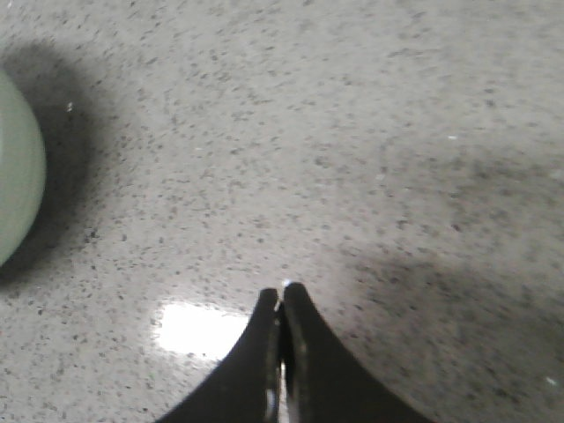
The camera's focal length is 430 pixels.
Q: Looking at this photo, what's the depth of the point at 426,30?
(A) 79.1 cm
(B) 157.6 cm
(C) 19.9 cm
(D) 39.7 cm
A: C
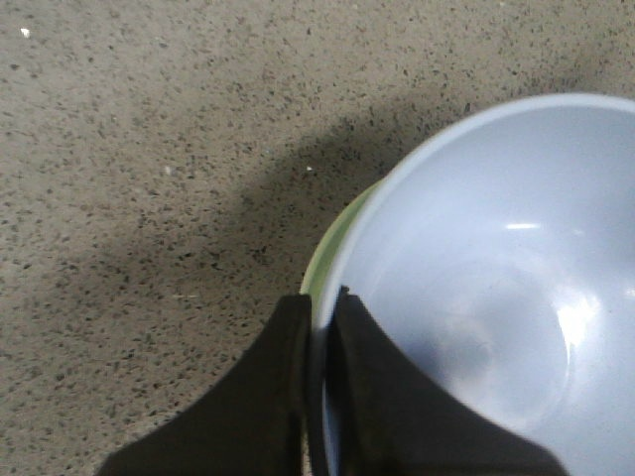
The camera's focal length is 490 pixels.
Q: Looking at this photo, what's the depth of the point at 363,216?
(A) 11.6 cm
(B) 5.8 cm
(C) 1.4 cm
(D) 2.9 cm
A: A
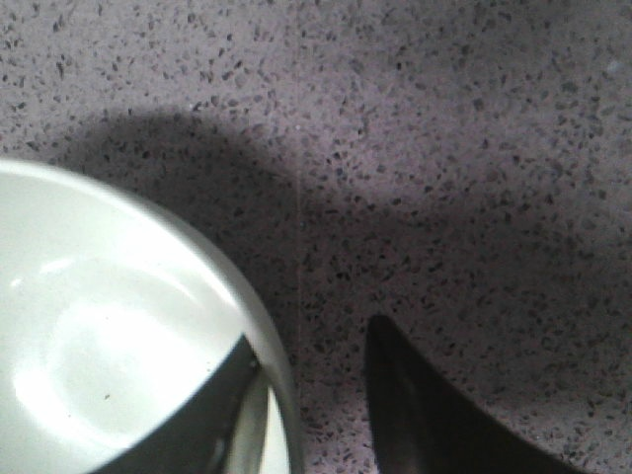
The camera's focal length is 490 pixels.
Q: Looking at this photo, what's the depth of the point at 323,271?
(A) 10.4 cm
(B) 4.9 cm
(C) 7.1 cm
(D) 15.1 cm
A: D
